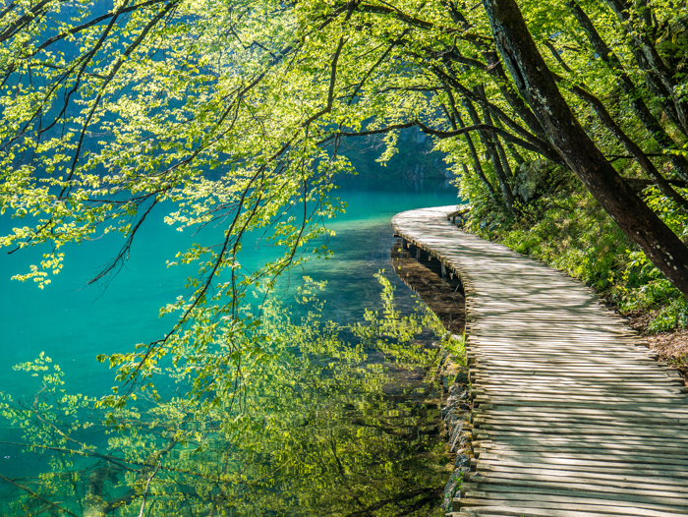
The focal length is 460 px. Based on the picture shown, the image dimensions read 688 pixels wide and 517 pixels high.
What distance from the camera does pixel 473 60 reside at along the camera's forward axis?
10508 mm

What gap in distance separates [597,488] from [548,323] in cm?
411

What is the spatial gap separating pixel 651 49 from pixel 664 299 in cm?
388

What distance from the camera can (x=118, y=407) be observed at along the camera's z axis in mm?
4090

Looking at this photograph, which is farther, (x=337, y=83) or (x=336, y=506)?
(x=337, y=83)

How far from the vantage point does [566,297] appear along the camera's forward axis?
356 inches

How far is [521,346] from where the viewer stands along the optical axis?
22.4 ft

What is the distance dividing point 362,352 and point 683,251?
738 centimetres

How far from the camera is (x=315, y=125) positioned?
5602mm

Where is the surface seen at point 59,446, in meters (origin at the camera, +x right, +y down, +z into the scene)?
(-5.08, 3.36, 8.21)

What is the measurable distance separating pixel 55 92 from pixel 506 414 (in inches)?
245

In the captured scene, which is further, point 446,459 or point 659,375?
point 446,459

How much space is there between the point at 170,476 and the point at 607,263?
9.00 metres

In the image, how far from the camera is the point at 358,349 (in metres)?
11.2

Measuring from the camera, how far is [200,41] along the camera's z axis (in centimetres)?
687

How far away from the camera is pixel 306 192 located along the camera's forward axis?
4988mm

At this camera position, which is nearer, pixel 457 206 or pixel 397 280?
pixel 397 280

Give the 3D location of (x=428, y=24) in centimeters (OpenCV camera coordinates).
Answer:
(181, -506, 993)

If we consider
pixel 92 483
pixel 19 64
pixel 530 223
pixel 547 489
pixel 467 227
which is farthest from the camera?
pixel 467 227

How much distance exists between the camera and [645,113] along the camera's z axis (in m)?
8.02

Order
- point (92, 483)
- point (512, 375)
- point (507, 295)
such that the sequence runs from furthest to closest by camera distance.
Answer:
point (507, 295)
point (92, 483)
point (512, 375)

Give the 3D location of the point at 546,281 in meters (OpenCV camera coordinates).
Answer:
(4.55, 0.52, 10.30)

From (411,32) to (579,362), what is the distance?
21.9 ft
